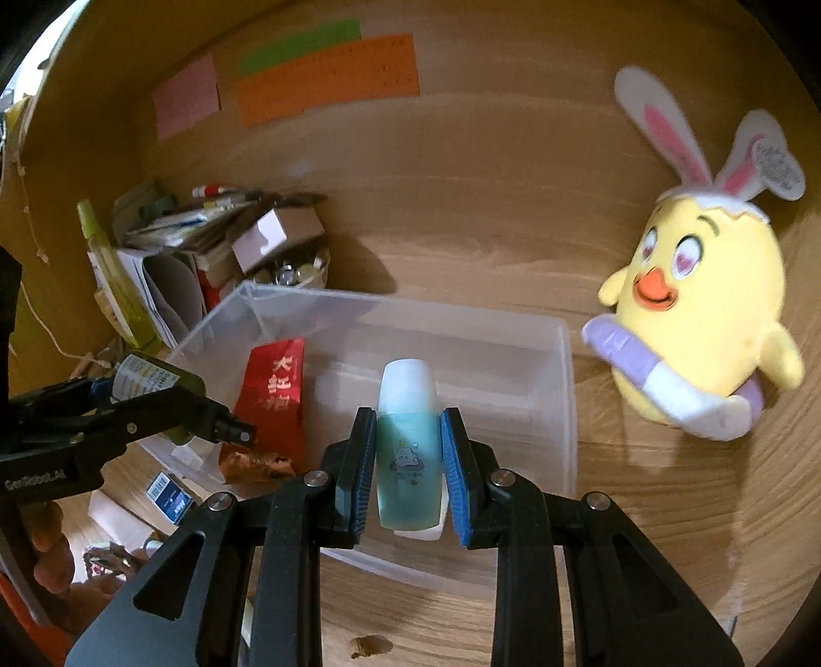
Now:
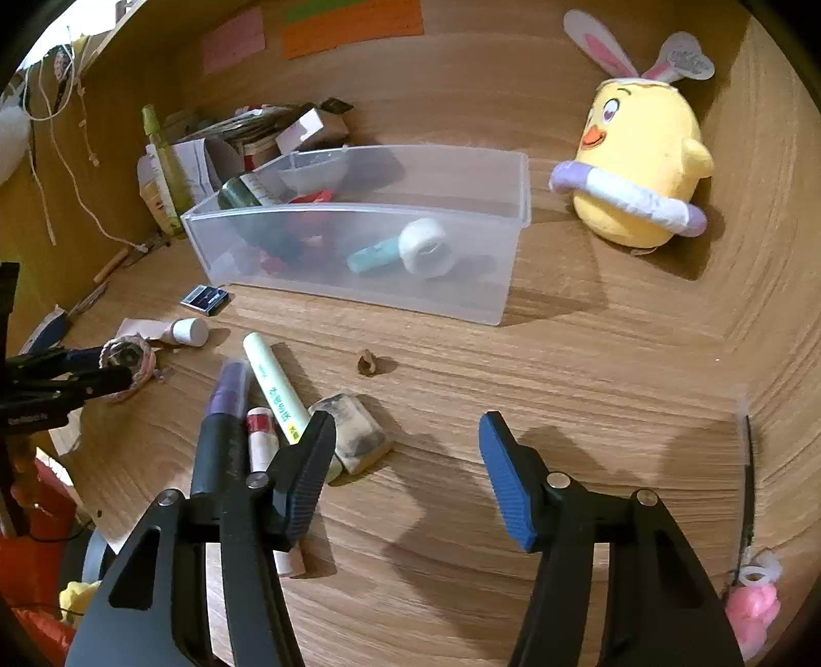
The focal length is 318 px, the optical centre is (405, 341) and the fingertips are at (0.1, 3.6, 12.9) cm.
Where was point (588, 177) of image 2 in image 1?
[649, 377]
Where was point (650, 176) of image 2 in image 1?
[721, 372]
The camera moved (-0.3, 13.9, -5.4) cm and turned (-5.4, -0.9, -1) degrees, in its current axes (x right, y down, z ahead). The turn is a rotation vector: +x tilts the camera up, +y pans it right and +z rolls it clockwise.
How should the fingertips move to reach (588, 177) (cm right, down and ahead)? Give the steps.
In image 1: (649, 377)
Lens distortion: too large to triangulate
Estimated depth ≈ 19.6 cm
Right of the camera ≈ 14.5 cm
Down from the camera ≈ -13.0 cm
From the fingertips = (right, down, depth) − fingertips = (14.5, -13.0, 19.6) − (0.1, 3.6, 12.9) = (14.4, -16.6, 6.7) cm
Is that point where the fingertips would close? no
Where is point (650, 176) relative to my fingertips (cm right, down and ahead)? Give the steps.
In image 1: (721, 372)
Lens distortion: too large to triangulate
Estimated depth ≈ 16.8 cm
Right of the camera ≈ 19.3 cm
Down from the camera ≈ -12.9 cm
From the fingertips = (right, down, depth) − fingertips = (19.3, -12.9, 16.8) − (0.1, 3.6, 12.9) = (19.2, -16.5, 3.9) cm
Is that point where the fingertips would close? no
